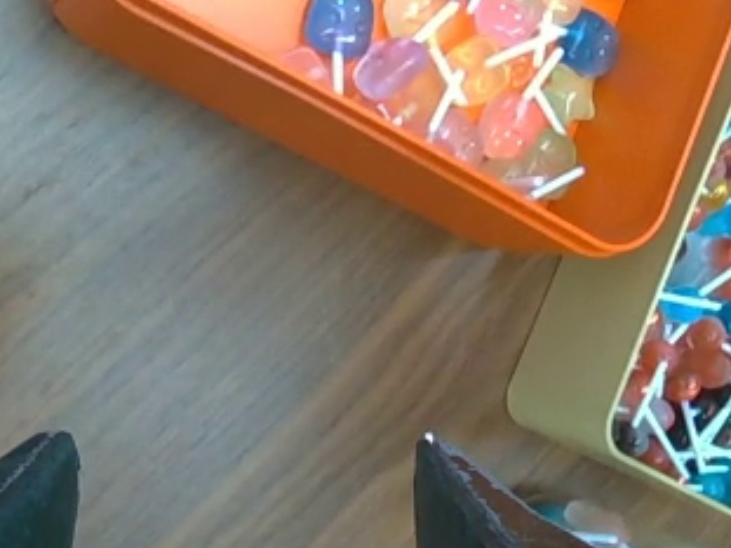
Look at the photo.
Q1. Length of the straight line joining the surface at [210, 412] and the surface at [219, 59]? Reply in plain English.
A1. About 0.110 m apart.

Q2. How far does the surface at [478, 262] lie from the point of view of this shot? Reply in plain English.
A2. About 0.319 m from the camera.

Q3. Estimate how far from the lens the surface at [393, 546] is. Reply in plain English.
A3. The surface at [393, 546] sits about 0.310 m away.

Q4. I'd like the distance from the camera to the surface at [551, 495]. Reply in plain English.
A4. 0.341 m, roughly.

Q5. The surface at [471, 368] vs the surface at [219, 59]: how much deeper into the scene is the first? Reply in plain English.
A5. Roughly 0.100 m.

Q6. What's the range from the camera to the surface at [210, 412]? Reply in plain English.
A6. Maybe 0.276 m.

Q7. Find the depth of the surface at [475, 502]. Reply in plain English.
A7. Roughly 0.111 m.

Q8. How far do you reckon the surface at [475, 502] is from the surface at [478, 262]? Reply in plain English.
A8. The distance is about 0.212 m.

